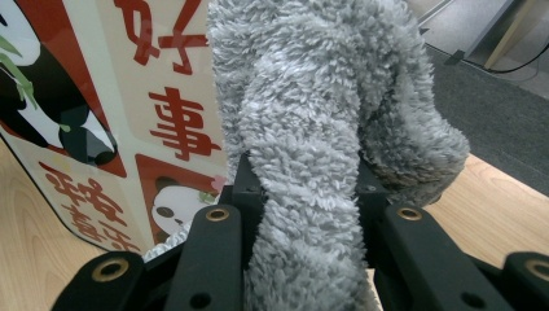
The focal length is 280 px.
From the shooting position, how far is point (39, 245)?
0.344 meters

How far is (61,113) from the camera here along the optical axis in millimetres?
199

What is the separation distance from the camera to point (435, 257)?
0.057m

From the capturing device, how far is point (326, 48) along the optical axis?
0.248ft

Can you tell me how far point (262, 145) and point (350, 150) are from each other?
0.082ft

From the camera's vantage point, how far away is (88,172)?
234 millimetres

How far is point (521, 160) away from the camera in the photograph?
105.4cm

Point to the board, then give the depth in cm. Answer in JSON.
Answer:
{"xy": [130, 97], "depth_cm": 16.7}

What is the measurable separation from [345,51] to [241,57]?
30 mm

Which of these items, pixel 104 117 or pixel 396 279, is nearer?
pixel 396 279

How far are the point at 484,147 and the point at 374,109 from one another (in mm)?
1293

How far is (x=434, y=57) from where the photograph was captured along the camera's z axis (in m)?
1.416

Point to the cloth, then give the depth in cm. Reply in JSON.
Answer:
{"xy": [311, 130], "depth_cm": 7.7}

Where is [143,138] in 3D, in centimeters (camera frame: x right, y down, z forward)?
(-8.6, -1.1, 18.4)

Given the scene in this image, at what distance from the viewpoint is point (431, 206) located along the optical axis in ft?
1.057

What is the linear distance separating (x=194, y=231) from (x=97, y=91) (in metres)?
0.152

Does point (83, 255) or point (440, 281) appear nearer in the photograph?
point (440, 281)

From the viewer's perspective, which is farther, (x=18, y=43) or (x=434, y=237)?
(x=18, y=43)

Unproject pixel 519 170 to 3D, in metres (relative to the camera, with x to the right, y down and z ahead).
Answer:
(0.910, 0.056, 1.032)
